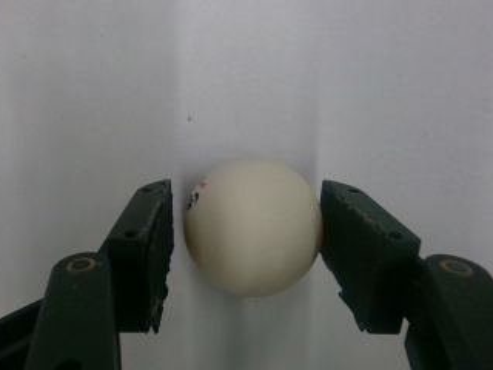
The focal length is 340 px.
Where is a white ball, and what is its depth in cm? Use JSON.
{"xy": [253, 227], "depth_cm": 7.7}
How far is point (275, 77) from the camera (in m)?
0.113
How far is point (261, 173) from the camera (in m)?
0.085
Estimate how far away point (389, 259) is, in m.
0.066
